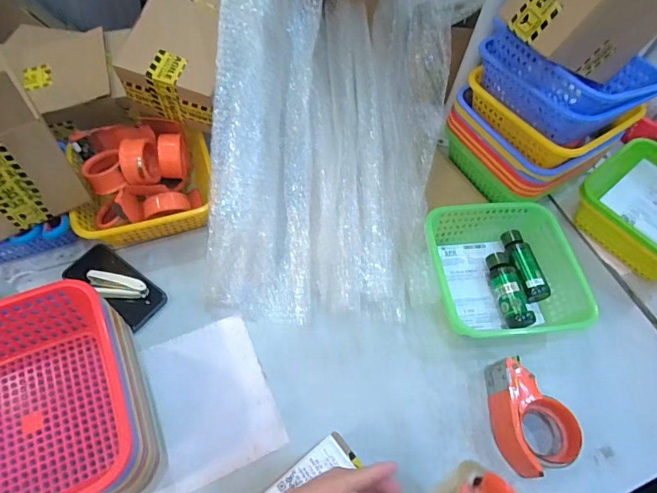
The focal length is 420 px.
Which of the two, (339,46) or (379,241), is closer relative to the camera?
(379,241)

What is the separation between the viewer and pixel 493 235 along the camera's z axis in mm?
763

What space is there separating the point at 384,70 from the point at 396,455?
23.40 inches

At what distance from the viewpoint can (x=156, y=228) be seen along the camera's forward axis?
0.692 m

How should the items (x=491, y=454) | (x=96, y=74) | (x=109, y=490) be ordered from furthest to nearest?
1. (x=96, y=74)
2. (x=491, y=454)
3. (x=109, y=490)

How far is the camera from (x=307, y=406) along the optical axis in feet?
1.977

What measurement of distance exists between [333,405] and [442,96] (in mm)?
530

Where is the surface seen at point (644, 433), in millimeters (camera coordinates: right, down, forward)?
(455, 270, 617)

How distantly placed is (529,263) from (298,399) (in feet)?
1.421

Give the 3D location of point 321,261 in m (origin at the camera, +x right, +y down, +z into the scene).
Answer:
(-0.011, 0.024, 0.665)

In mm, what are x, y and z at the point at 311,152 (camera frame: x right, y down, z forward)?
(-29, -155, 696)

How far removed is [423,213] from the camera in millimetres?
713

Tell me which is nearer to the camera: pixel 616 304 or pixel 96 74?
pixel 616 304

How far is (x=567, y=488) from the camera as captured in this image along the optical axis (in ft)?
1.884

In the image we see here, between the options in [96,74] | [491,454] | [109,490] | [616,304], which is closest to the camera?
[109,490]

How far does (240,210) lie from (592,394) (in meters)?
0.598

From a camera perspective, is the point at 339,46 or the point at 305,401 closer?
the point at 305,401

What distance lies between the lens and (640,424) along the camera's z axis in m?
0.625

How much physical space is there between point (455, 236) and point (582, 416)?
33.1 centimetres

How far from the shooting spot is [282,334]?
2.128ft

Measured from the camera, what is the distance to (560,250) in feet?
2.265

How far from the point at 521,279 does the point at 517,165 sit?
0.607ft

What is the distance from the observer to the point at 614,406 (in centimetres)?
63.7
